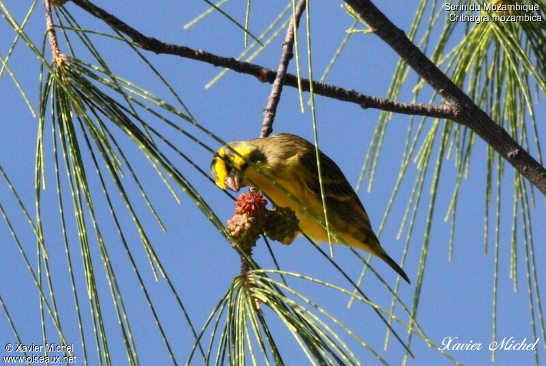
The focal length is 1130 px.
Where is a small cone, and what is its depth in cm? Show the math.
Pixel: (243, 230)
Edges: (237, 214), (251, 248)
Apparent size = sqrt((251 - 237)^2 + (248 - 214)^2) = 37 px
Real size: about 1.6 cm
Distance from the camera = focal length * real size / apparent size = 1130 * 1.6 / 37 = 48.9 cm
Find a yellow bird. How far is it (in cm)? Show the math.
Pixel: (302, 186)
Edges: (230, 143), (409, 280)
Apparent size = sqrt((409 - 230)^2 + (280 - 143)^2) = 225 px
Real size: about 12.9 cm
Distance from the camera = focal length * real size / apparent size = 1130 * 12.9 / 225 = 64.8 cm
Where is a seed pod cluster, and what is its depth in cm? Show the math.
Pixel: (261, 222)
Edges: (228, 220), (297, 227)
Apparent size = sqrt((297 - 228)^2 + (227 - 220)^2) = 69 px
Real size: about 3.0 cm
Distance from the camera = focal length * real size / apparent size = 1130 * 3.0 / 69 = 49.1 cm
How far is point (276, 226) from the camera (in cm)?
48.6
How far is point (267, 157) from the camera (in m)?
0.642
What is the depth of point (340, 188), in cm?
67.4
